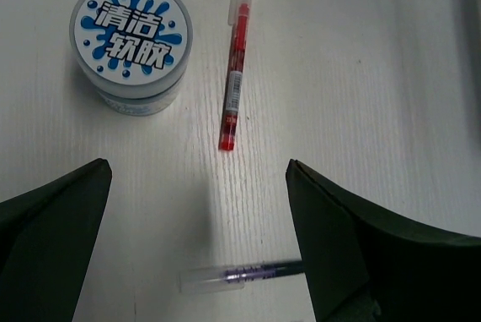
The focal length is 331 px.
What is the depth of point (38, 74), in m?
0.227
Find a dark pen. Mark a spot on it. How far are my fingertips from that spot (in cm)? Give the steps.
Where the fingertips would meet: at (197, 168), depth ≈ 14.9 cm
Dark pen: at (237, 274), depth ≈ 23.1 cm
Ahead = object depth − fingertip depth = 23.1 − 14.9 = 8.2 cm
Right of the fingertips ≈ 2.4 cm
Down from the fingertips ≈ 8.3 cm
Distance = √(ahead² + right² + down²) = √(8.2² + 2.4² + 8.3²) = 11.9 cm
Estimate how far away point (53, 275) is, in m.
0.099
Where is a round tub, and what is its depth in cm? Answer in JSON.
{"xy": [131, 42], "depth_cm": 17.2}
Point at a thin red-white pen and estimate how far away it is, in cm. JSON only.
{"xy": [232, 67], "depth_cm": 24.4}
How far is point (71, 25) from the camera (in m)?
0.168
